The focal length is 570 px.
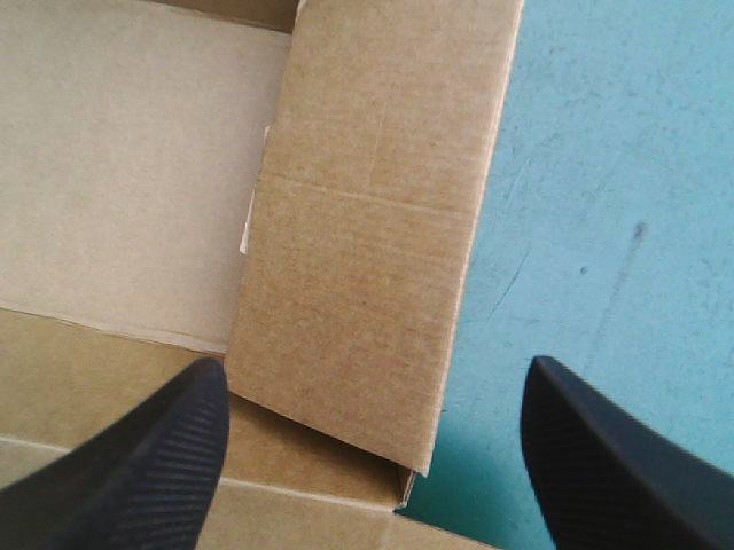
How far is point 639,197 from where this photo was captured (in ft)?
1.026

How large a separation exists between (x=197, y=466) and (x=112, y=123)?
250 millimetres

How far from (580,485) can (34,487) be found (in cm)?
8.1

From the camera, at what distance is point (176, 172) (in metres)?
0.304

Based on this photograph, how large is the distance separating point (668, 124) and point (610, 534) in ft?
0.949

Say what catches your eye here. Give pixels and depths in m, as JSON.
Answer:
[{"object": "teal-green cover", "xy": [608, 172], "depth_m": 0.313}]

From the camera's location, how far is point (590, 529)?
0.297ft

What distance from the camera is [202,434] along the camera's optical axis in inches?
4.15

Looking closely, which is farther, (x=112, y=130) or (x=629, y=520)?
(x=112, y=130)

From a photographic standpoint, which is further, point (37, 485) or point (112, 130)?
point (112, 130)

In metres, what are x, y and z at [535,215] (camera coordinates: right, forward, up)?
(0.092, 0.310, 0.018)

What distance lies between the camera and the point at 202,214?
302 millimetres

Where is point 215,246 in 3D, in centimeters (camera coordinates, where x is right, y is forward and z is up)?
(-8.0, 30.1, 0.1)

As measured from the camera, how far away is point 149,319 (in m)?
0.297

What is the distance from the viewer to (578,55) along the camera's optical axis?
0.317 meters

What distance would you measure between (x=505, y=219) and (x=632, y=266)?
74 mm

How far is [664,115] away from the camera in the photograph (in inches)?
12.44
